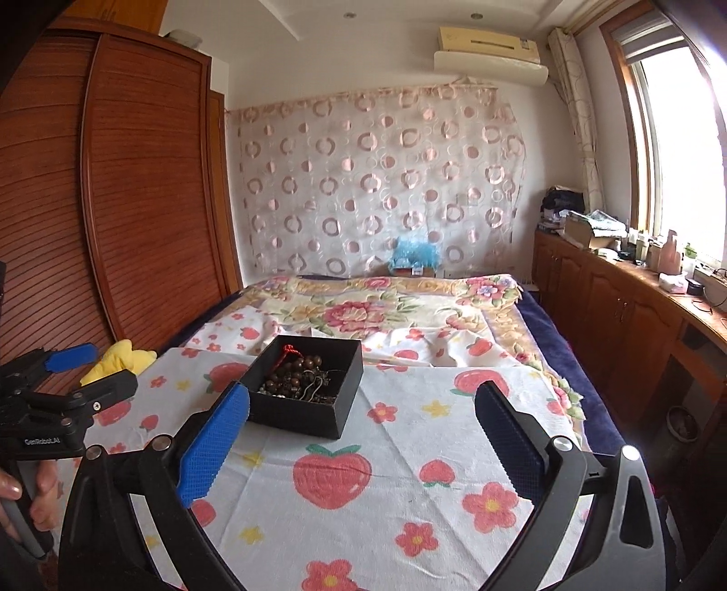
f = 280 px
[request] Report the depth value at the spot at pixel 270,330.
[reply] 3.4 feet
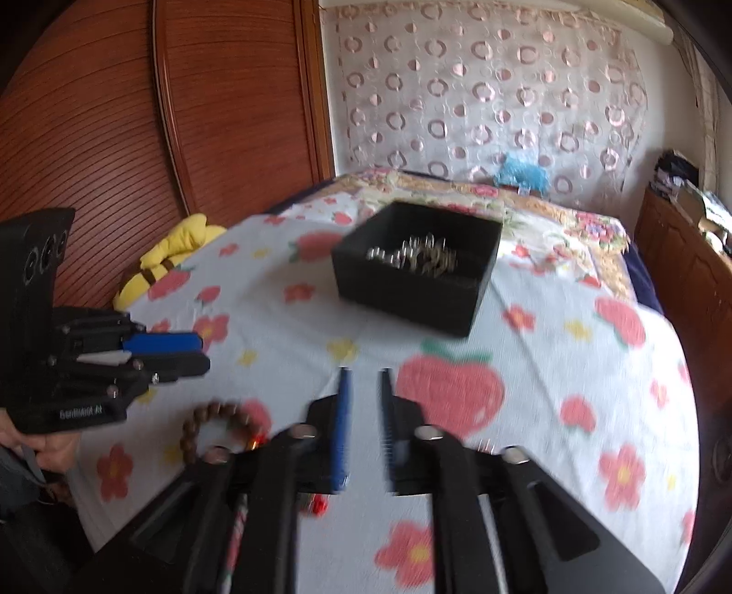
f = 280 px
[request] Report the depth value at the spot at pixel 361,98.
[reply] 5.7 feet
